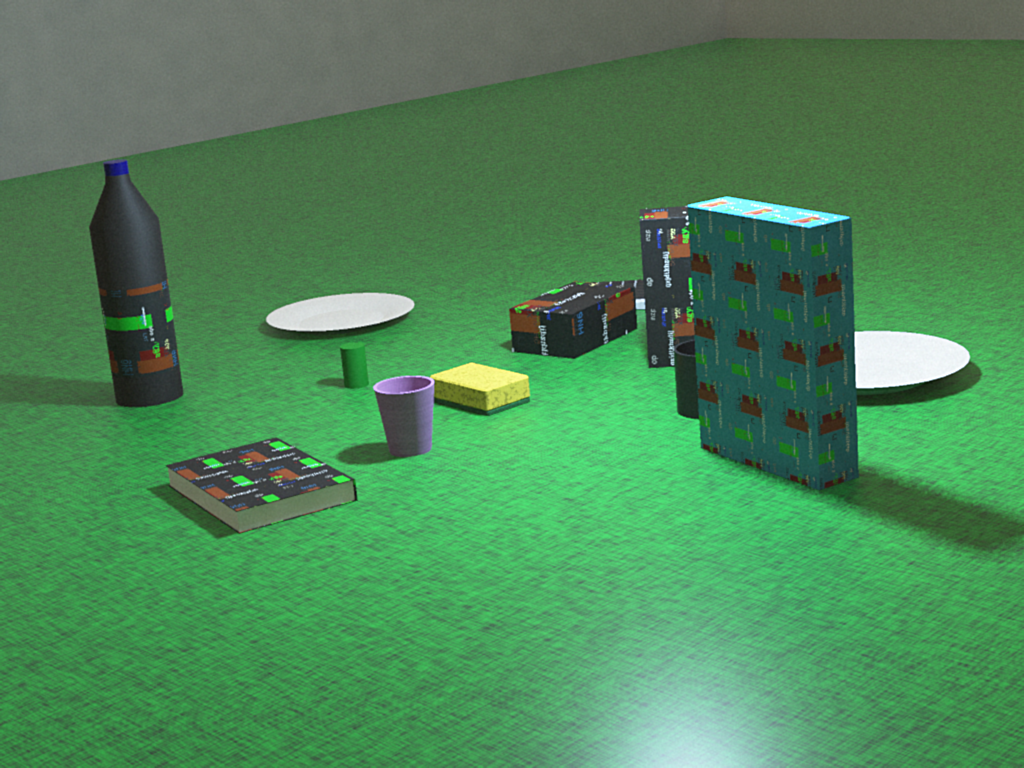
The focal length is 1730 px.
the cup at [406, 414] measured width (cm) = 6
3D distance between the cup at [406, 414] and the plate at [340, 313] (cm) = 72
